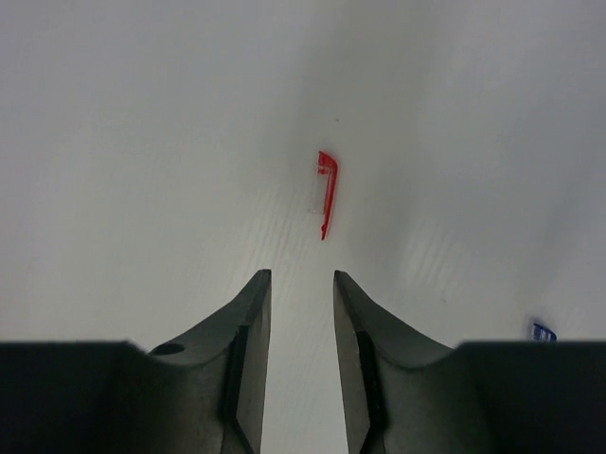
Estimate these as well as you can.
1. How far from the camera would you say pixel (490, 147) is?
0.198 m
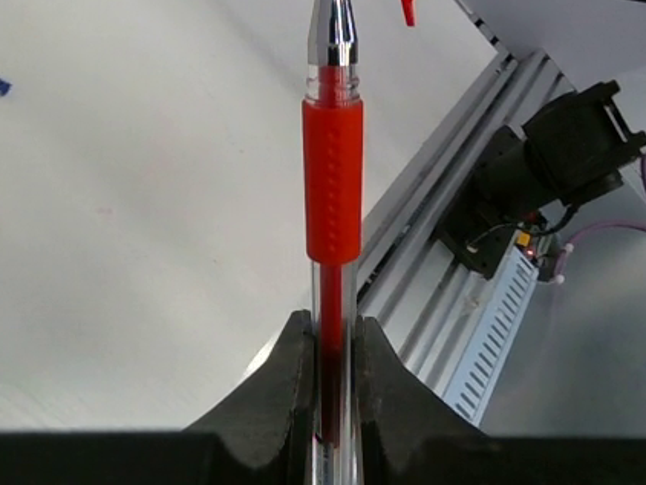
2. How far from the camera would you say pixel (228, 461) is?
0.042 m
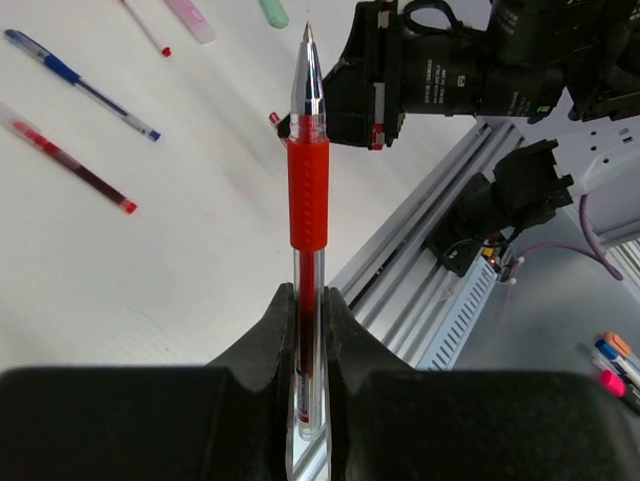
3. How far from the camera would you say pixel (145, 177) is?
0.372 m
